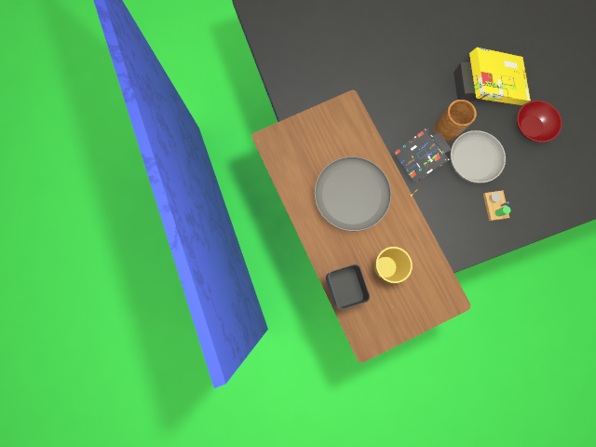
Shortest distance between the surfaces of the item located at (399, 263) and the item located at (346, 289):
3cm
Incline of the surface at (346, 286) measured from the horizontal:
0°
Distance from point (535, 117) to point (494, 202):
26cm
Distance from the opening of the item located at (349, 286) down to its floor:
7cm
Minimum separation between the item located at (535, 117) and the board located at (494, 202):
14cm
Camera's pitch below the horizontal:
80°
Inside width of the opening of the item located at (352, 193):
18cm
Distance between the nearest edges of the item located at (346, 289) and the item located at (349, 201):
8cm
